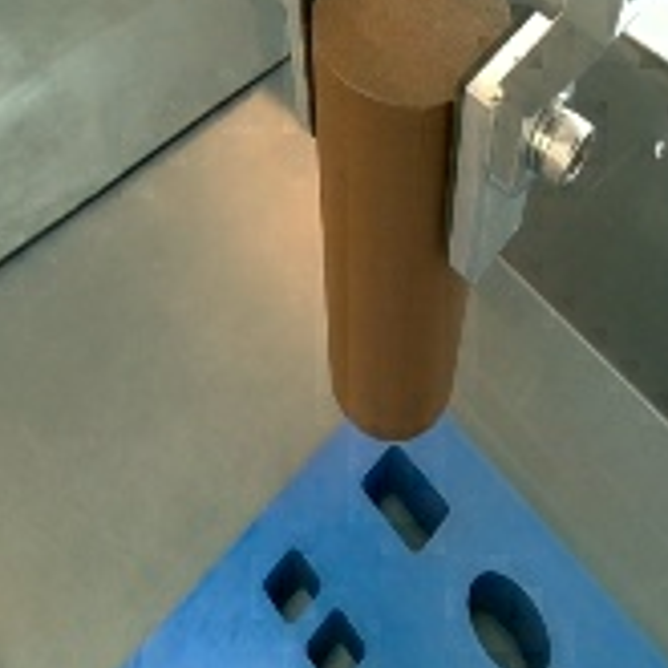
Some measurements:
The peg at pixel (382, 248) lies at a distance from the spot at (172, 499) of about 0.301 m.
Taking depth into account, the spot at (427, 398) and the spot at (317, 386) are 0.264 m apart.
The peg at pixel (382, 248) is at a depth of 0.134 m.
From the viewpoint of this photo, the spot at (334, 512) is 0.340 m away.
